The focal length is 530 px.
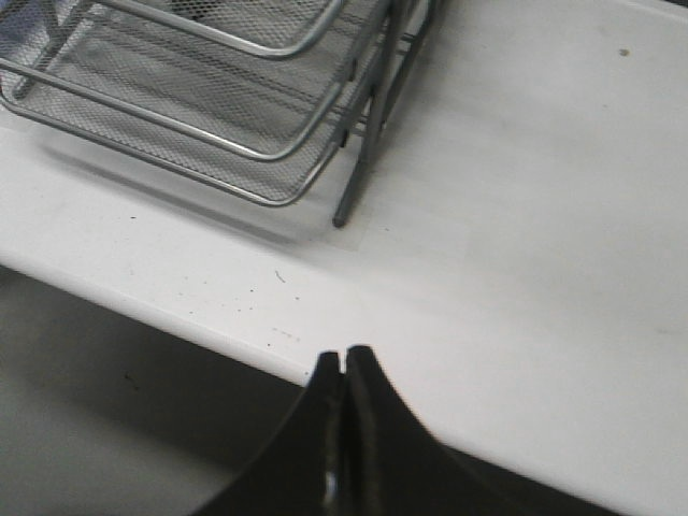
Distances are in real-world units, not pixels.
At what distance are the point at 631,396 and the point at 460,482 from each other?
1.132 ft

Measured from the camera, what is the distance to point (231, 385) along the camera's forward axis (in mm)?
1068

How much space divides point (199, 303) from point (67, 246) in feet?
0.343

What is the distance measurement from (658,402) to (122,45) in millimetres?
496

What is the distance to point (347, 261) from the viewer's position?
15.15 inches

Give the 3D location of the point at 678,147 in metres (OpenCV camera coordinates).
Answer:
(0.284, -0.082, 0.448)

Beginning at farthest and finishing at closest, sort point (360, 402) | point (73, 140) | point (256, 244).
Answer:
1. point (73, 140)
2. point (256, 244)
3. point (360, 402)

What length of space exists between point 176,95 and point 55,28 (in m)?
0.115

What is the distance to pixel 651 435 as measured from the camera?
0.342 meters

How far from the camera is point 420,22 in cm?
48.3

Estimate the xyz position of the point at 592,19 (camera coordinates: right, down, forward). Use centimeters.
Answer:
(24.1, -21.6, 51.1)

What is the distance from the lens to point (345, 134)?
1.130ft

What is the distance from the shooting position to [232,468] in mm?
1004

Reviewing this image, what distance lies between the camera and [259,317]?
14.28 inches

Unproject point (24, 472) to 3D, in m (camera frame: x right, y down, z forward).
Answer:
(-0.589, 0.423, 0.993)

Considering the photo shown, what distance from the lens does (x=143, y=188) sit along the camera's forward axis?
402 mm

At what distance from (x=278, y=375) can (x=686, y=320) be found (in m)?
0.290

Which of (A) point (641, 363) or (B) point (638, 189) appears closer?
(A) point (641, 363)

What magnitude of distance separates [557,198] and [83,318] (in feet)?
3.359

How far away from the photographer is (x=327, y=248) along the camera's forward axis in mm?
389

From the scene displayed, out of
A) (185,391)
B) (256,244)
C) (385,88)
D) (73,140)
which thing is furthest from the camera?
(185,391)

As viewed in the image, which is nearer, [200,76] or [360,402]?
[360,402]

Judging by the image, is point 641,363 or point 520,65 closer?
point 641,363
